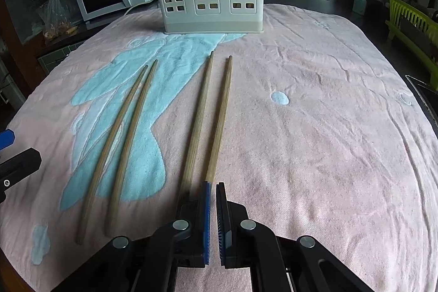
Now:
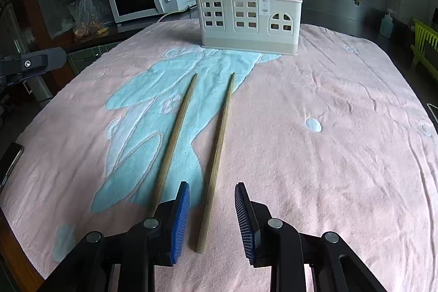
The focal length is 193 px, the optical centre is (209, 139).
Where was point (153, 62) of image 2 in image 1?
[117, 54]
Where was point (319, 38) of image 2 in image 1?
[287, 16]
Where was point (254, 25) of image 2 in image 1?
[216, 6]
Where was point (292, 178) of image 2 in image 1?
[258, 154]
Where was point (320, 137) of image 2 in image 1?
[288, 109]
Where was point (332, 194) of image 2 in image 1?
[304, 168]
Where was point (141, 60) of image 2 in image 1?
[105, 53]
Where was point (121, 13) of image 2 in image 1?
[88, 11]
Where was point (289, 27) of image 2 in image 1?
[252, 5]
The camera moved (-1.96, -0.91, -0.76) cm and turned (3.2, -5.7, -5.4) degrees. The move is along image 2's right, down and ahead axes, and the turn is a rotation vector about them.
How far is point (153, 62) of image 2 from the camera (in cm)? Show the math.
Same point in image 1: (117, 54)
Lens distortion: too large to triangulate
Depth by eye ≈ 33.4 cm
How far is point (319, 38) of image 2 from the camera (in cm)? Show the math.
Same point in image 1: (287, 16)
Lens distortion: too large to triangulate
Depth by eye ≈ 37.1 cm
